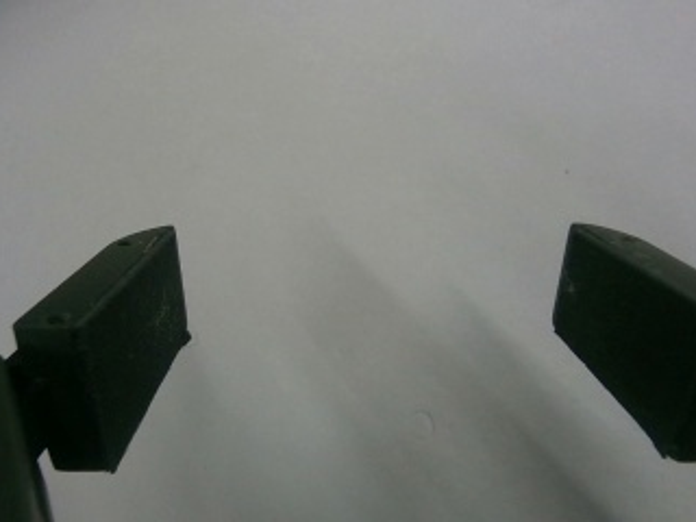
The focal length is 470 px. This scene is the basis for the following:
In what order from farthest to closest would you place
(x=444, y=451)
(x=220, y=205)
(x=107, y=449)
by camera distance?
1. (x=220, y=205)
2. (x=444, y=451)
3. (x=107, y=449)

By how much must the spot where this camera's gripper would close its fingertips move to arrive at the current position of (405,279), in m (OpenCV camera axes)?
(0.011, -0.001, 0.032)

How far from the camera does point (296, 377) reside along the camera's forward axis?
13.7 cm

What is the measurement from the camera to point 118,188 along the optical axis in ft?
0.590

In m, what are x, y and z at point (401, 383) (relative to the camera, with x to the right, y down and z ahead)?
(0.015, 0.034, 0.131)

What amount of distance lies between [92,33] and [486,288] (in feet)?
0.745

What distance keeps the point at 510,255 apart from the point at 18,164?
0.200 metres

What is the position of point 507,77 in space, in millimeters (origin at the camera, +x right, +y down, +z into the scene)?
(58, -67, 174)

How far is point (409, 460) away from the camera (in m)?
0.122

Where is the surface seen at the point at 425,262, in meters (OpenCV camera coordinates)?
(0.024, 0.000, 0.147)

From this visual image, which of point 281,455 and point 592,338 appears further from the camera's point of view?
point 281,455

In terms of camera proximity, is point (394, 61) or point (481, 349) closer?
point (481, 349)

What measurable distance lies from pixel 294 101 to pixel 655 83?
5.02 inches

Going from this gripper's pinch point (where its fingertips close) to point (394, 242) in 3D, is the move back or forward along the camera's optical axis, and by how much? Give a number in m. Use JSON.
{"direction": "forward", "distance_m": 0.039}

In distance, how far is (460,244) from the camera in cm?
14.7

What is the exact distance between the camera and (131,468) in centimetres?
13.2

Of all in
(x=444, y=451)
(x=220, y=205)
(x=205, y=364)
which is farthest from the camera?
(x=220, y=205)

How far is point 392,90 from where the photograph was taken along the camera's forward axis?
0.181 metres

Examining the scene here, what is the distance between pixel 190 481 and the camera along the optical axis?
128 mm

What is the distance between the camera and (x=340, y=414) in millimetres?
130

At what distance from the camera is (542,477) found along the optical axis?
4.52 inches

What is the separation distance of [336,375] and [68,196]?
130mm

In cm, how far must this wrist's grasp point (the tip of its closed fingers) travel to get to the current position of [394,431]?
4.1

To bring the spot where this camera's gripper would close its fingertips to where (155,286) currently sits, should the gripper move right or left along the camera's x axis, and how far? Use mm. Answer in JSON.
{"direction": "left", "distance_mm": 42}

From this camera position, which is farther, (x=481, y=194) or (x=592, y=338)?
(x=481, y=194)

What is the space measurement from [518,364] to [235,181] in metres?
0.113

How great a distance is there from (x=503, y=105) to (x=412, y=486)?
5.06 inches
